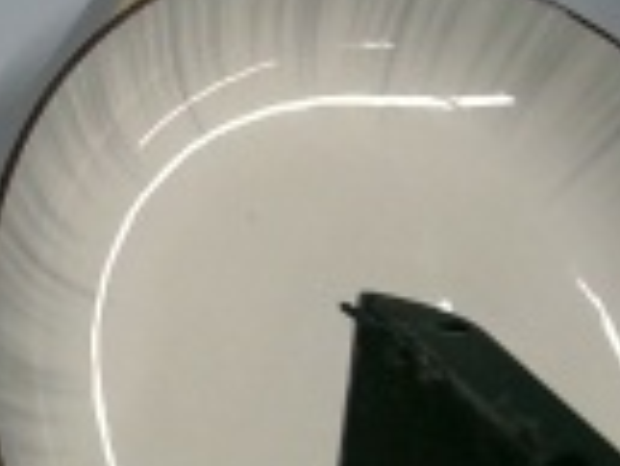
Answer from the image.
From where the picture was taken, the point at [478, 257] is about 256 millimeters away.
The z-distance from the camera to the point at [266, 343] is 224 millimeters.
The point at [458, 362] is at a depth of 92 millimeters.
